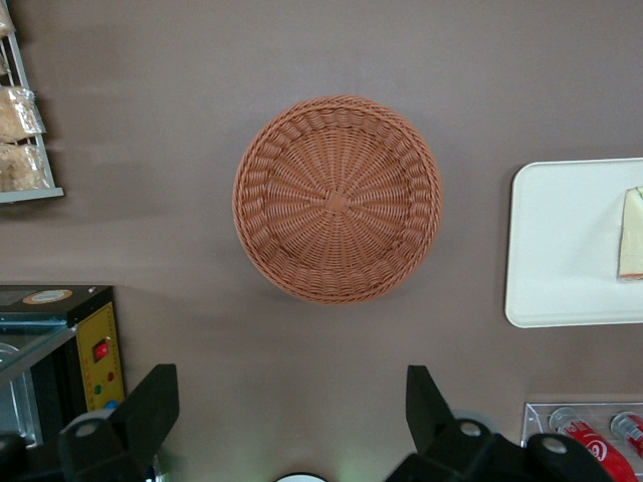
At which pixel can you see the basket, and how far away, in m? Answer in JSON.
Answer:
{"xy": [339, 199], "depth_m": 0.587}

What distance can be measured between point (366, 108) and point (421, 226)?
18.1cm

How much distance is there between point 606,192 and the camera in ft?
1.946

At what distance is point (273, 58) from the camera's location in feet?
1.826

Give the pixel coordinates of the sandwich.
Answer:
(632, 234)

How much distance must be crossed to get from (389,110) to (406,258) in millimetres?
209

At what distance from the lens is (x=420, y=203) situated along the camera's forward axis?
0.565 metres

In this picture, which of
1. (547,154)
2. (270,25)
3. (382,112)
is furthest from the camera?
(547,154)

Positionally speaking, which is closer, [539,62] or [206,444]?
[539,62]

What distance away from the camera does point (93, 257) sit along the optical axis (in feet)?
2.051

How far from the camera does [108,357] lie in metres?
0.619

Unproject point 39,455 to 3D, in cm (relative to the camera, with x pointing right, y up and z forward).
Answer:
(-7.5, -5.5, 10.2)

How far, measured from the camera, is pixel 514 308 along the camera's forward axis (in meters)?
0.638

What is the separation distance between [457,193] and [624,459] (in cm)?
49.5

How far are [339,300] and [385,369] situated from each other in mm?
175

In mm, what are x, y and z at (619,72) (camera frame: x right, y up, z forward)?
(424, 249, 557)

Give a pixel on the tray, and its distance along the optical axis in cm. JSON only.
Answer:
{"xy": [563, 242], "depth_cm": 61.2}

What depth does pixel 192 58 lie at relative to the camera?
558 mm

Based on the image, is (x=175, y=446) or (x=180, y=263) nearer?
(x=180, y=263)

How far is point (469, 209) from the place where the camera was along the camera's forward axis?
0.603 metres
